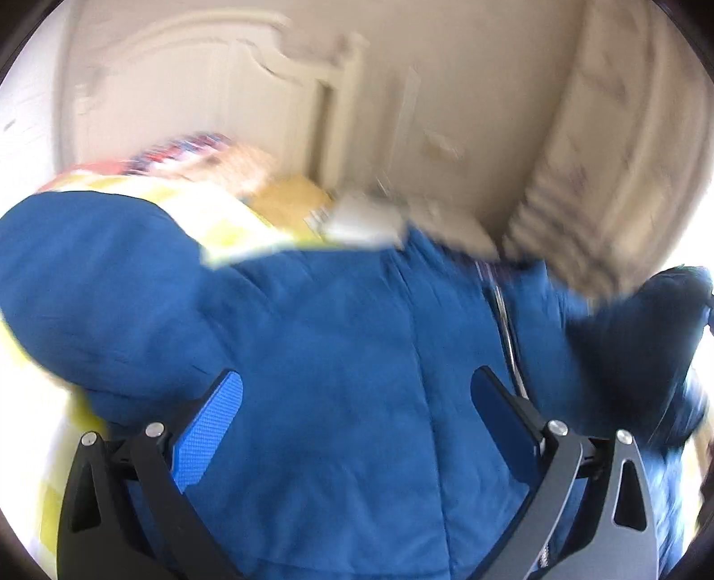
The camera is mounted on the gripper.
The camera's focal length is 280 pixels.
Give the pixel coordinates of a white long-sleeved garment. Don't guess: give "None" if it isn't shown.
None
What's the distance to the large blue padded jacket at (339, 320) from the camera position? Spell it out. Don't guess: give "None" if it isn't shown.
Nineteen centimetres
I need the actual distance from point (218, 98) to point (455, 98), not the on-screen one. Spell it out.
Eighty-nine centimetres
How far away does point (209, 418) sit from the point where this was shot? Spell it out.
Eight centimetres
